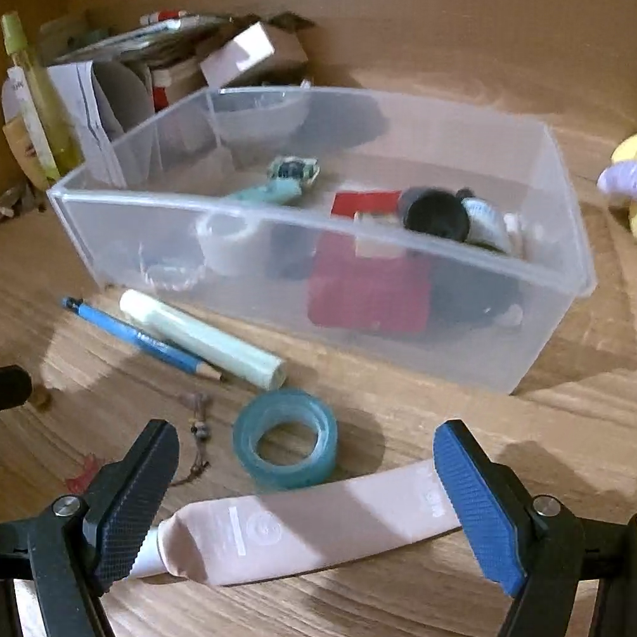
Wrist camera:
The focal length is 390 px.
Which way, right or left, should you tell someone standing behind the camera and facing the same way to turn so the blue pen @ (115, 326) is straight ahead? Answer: left
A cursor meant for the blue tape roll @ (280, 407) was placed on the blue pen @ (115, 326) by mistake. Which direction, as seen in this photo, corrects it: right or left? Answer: right
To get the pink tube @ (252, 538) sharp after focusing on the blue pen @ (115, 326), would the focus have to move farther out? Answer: no
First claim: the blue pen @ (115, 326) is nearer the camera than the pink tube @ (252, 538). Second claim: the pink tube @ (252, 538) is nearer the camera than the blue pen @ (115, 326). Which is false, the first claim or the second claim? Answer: the first claim
